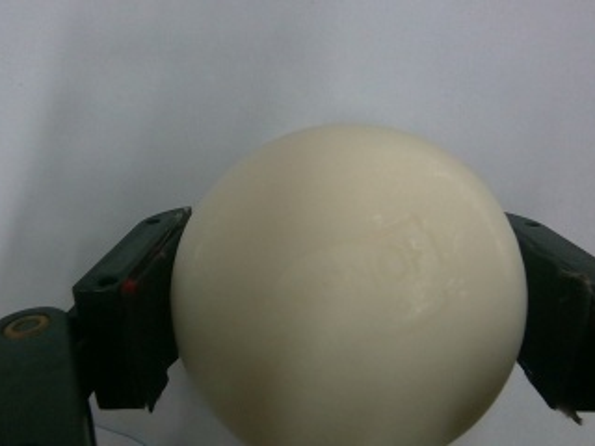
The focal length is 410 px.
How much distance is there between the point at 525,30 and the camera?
0.107m

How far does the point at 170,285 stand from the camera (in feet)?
0.260

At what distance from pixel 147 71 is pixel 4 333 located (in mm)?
76

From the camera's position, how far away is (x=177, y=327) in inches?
2.95

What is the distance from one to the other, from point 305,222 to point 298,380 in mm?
26

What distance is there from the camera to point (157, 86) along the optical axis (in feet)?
0.360

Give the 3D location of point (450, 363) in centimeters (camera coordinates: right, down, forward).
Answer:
(2.5, 2.3, 6.6)

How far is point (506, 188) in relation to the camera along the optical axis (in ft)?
0.349

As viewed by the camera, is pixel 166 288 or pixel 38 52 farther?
pixel 38 52

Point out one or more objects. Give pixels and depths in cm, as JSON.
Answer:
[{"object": "cream-white ball", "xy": [348, 287], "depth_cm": 6.5}]

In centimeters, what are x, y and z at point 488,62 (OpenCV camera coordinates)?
(5.1, -4.3, 10.7)

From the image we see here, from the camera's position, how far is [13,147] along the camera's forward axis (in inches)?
4.32

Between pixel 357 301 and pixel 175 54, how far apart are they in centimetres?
8.6

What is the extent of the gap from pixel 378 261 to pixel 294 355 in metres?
0.020

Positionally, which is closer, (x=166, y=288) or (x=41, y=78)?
(x=166, y=288)

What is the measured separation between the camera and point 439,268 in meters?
0.066

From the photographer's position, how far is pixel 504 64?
10.7 centimetres

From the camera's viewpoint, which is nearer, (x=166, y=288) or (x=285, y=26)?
(x=166, y=288)
